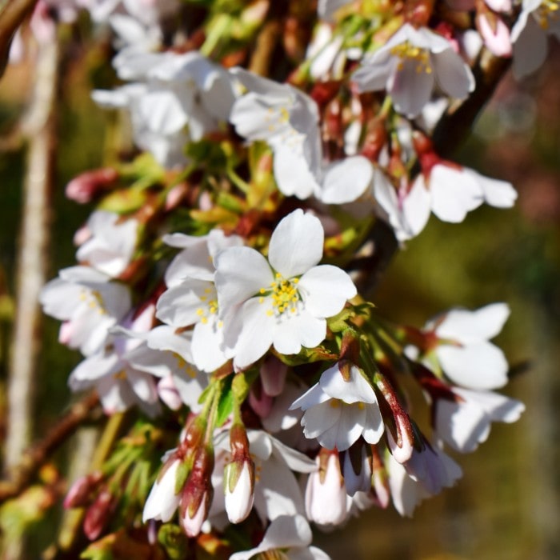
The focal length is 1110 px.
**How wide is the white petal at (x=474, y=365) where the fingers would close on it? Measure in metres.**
The white petal at (x=474, y=365): about 0.011 metres.

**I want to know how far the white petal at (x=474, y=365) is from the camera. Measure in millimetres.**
About 271 millimetres from the camera.

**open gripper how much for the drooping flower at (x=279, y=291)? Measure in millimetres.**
33 millimetres wide.

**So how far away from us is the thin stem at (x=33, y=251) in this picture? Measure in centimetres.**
Approximately 37.7 centimetres.

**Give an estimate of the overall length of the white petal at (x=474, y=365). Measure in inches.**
around 0.7 inches

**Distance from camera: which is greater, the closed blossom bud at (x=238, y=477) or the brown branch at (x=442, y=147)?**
Farther: the brown branch

